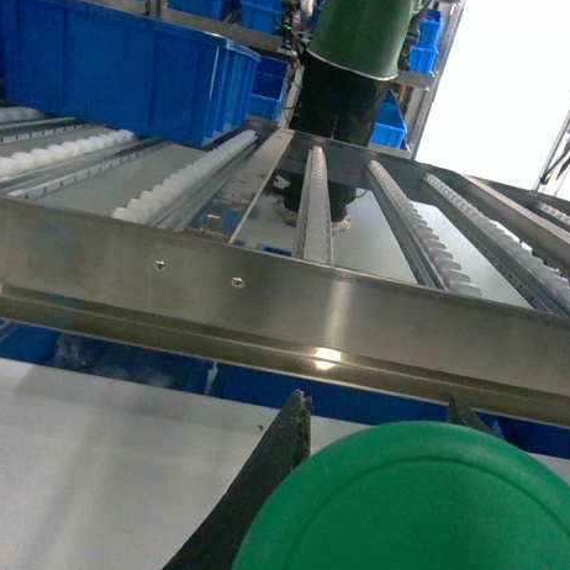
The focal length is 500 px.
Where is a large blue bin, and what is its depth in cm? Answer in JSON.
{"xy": [83, 59], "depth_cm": 75.2}
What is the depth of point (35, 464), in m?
0.364
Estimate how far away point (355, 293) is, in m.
0.357
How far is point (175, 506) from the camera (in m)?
0.363
